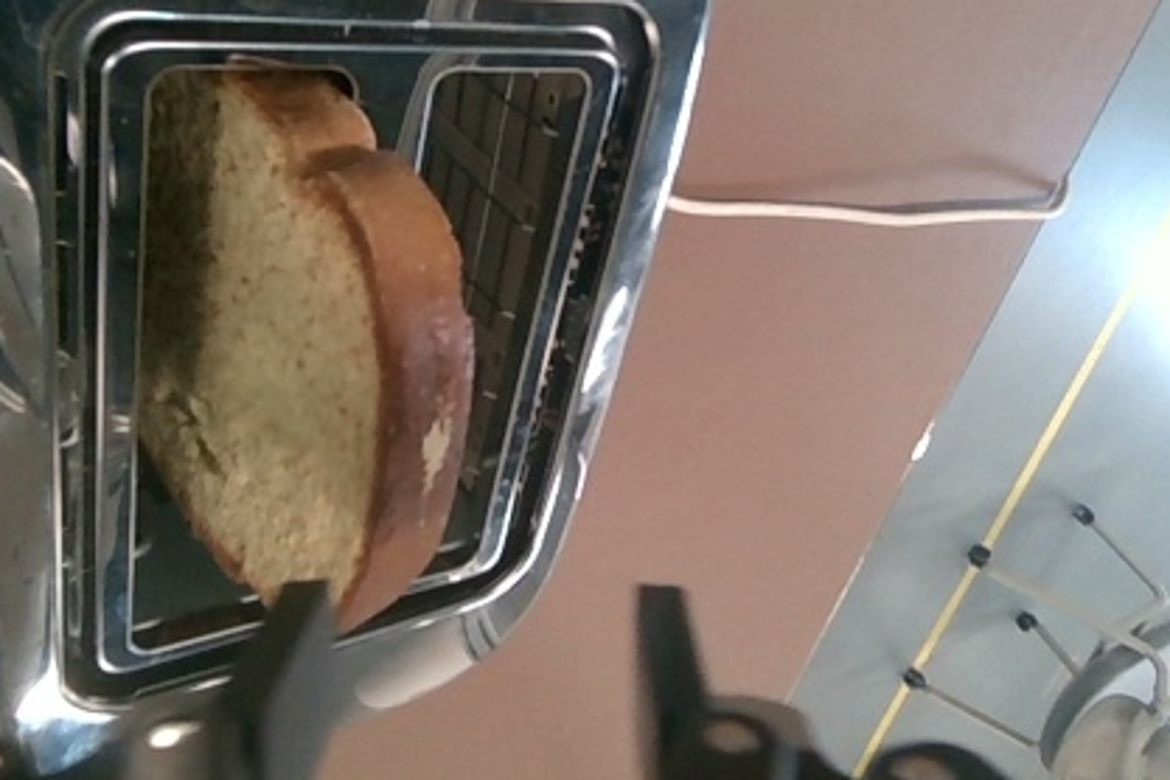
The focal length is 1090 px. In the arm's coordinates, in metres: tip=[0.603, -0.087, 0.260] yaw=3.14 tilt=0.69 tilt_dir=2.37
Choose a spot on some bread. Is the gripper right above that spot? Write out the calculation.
Bread: pixel (296, 346)
Spot straight below the gripper: (402, 514)
Error right in the image ≈ -0.007 m
Error up in the image ≈ 0.022 m
Image right, in the arm's axes = (cos(yaw), sin(yaw)) = (cos(3.14), sin(3.14)) = (-1.000, 0.002)
Image up, in the arm's axes = (-sin(yaw), cos(yaw)) = (-0.002, -1.000)
Move = error right × image right + error up × image up = -0.007 × (-1.000, 0.002) + 0.022 × (-0.002, -1.000) = (0.007, -0.022) m
New position = tip + move = (0.603, -0.087) + (0.007, -0.022) = (0.610, -0.109) m
Length of the move = √(0.007² + (-0.022)²) = 0.023 m
Lined up (within 0.02 m)? 0.023 ≥ 0.02, so no
